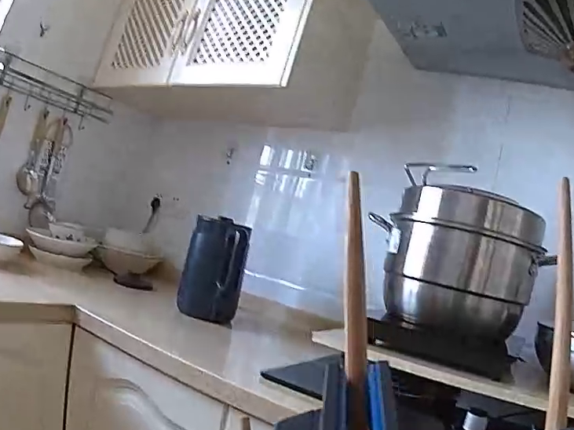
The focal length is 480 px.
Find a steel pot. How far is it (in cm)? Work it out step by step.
Pixel: (463, 264)
Edge pixels: (391, 217), (529, 297)
Apparent size = sqrt((529 - 391)^2 + (297 - 217)^2) = 160 px
Physical size: about 27.3 cm
Depth = focal length * physical size / apparent size = 480 * 27.3 / 160 = 81.9 cm
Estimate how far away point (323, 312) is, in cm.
126.8
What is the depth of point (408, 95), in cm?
121.5
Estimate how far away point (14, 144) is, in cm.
108.4
